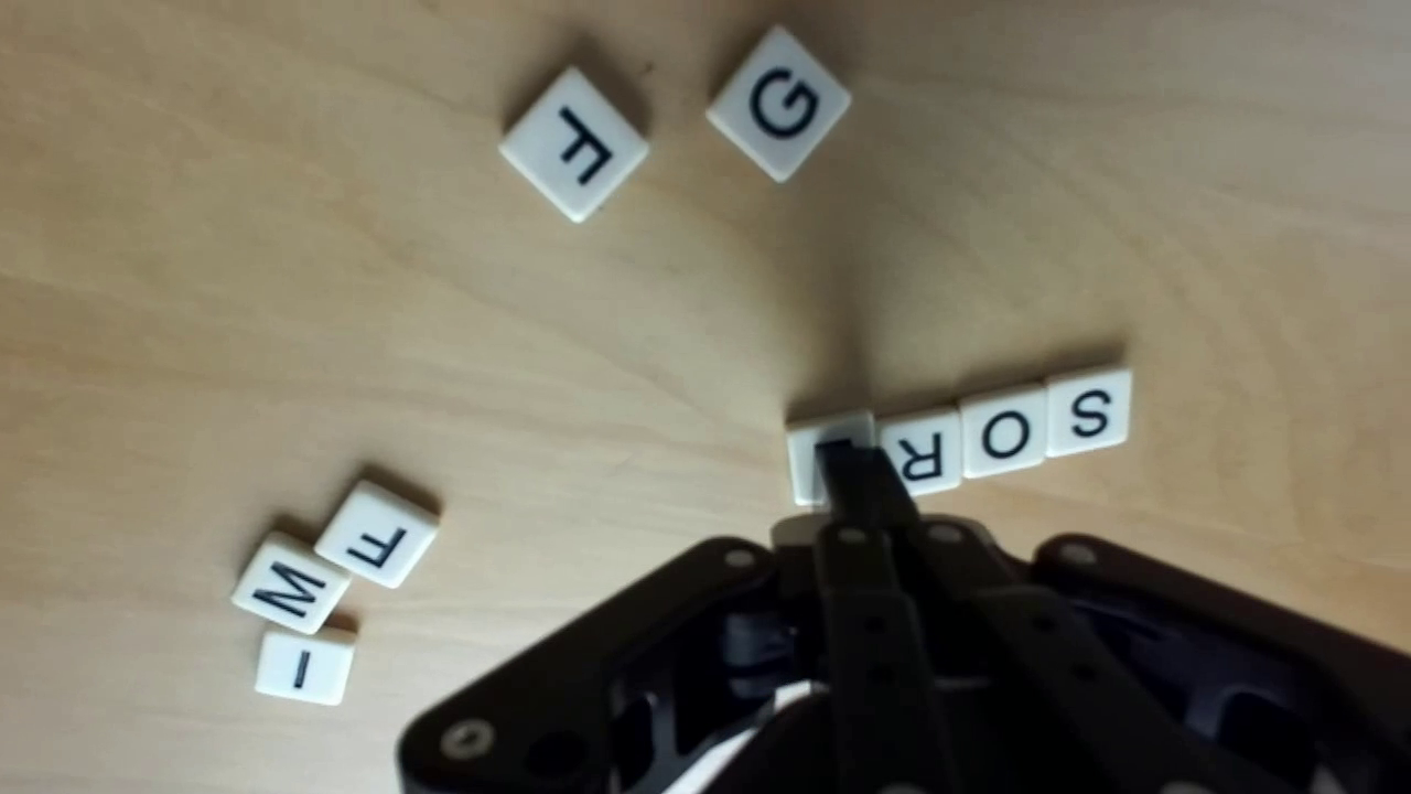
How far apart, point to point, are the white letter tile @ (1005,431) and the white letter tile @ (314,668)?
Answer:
About 0.159 metres.
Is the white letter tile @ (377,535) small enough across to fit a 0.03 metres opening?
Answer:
Yes.
